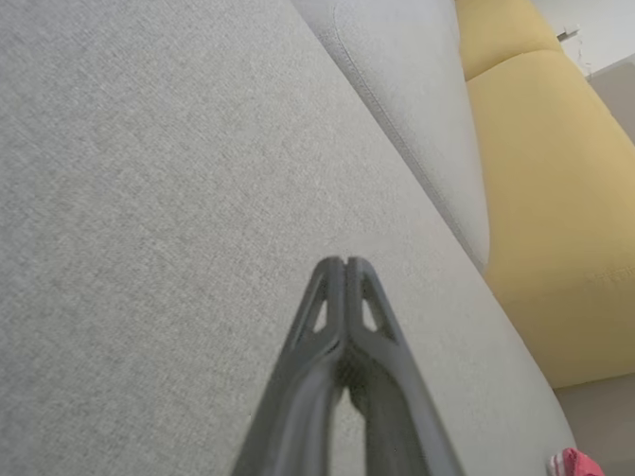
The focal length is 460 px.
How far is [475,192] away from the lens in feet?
2.814

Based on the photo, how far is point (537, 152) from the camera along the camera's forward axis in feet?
3.562

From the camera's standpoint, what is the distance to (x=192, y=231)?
0.658ft

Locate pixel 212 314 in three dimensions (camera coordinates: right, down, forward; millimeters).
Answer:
(-44, 32, 196)

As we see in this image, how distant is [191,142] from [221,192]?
1.06 inches

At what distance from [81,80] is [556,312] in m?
0.851

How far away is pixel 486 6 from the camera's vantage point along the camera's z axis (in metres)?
2.162

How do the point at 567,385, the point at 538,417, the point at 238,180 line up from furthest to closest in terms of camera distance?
the point at 567,385 → the point at 538,417 → the point at 238,180

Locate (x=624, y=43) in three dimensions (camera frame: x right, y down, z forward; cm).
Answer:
(127.5, -81.3, 180.8)

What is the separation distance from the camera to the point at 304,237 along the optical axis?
26.3 cm

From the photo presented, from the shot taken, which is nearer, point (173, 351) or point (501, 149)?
point (173, 351)

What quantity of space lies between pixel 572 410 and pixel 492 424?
0.673 metres

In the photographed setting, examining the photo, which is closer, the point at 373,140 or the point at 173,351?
the point at 173,351

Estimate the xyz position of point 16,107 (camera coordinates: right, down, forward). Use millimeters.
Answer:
(-103, -45, 159)

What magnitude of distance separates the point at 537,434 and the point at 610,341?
454mm

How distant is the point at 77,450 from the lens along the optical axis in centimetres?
14.4

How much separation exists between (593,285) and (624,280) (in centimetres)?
4.8

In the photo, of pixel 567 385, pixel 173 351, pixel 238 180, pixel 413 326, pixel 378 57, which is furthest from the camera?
pixel 567 385

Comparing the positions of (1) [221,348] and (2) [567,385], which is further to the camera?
(2) [567,385]

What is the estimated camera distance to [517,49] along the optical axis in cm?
163.7

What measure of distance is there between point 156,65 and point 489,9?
7.563 ft

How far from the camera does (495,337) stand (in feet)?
1.598

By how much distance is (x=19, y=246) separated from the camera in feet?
0.481
